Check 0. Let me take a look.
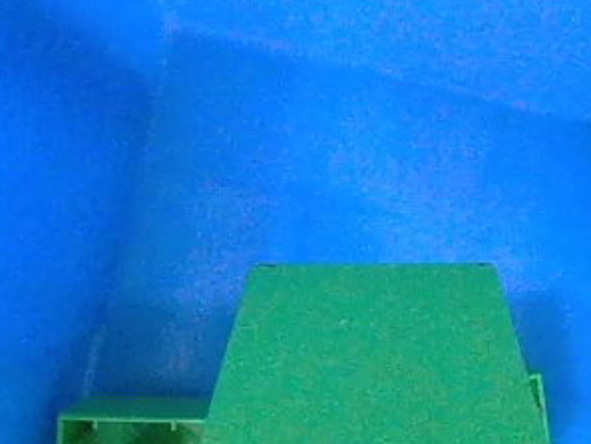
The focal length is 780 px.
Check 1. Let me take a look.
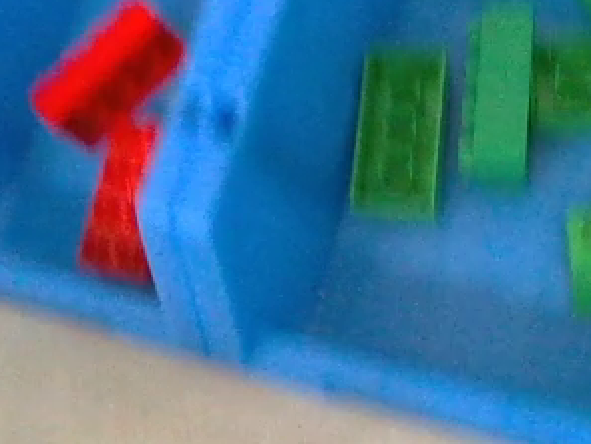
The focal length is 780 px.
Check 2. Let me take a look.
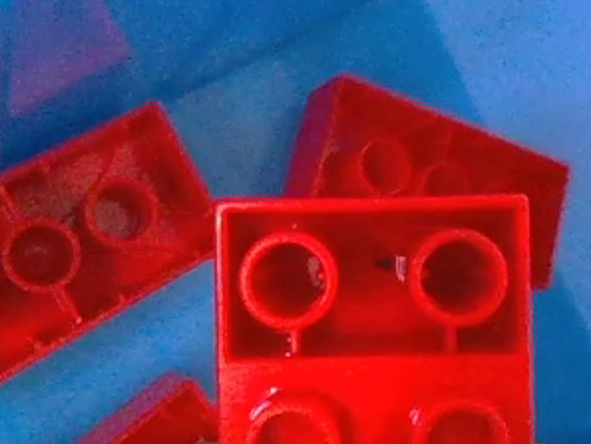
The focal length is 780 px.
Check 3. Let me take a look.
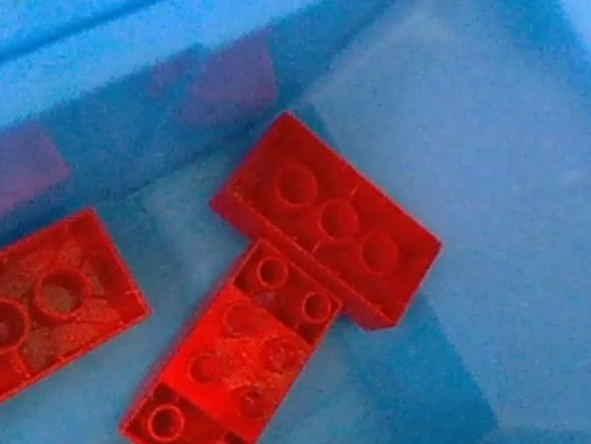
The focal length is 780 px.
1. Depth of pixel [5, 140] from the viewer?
4.9 inches
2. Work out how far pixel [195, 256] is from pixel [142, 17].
4.5 inches
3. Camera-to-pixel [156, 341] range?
8.9 inches
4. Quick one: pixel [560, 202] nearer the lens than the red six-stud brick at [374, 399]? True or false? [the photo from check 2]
false
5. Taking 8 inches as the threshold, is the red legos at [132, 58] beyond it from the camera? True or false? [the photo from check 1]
true
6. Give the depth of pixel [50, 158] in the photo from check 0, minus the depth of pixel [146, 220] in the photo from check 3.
-3.8 inches
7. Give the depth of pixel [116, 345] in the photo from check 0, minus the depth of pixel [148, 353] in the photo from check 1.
-5.5 inches
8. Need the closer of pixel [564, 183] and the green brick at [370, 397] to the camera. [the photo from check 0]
the green brick at [370, 397]
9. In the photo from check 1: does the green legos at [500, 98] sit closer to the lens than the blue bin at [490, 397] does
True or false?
false
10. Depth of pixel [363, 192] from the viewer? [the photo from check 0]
7.4 inches
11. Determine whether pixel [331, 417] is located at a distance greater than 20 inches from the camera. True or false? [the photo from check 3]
false
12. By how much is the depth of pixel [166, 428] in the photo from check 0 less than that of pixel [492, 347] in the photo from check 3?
2.8 inches
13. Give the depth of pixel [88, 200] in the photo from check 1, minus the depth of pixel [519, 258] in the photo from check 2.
10.6 inches
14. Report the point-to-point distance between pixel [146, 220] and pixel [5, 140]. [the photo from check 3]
4.3 inches
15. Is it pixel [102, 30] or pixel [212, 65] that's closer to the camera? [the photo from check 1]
pixel [212, 65]
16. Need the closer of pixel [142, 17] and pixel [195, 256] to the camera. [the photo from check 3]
pixel [142, 17]
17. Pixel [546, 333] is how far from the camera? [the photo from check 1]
11.1 inches
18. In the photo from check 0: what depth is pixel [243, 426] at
2.8 inches
